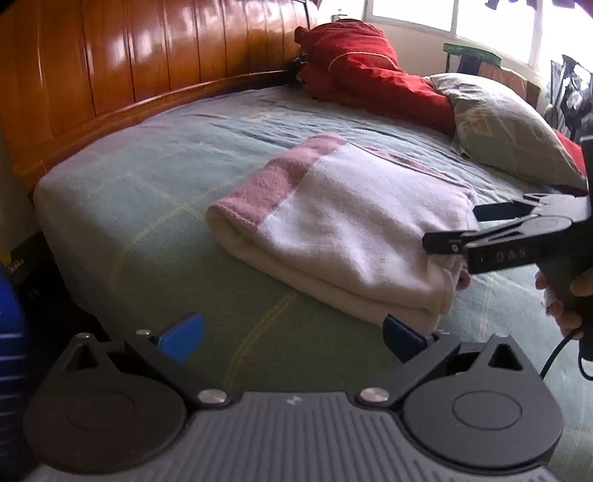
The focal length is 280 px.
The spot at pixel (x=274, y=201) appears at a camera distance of 23.2 cm.
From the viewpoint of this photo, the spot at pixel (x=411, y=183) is 27.5 cm away.
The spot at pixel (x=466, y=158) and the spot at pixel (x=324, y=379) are 62.1 cm apart.
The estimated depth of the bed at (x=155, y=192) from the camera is 31.3 cm.
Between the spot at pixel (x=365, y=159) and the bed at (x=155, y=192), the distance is 25.8 cm.
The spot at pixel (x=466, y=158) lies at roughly 54.1 cm from the camera.
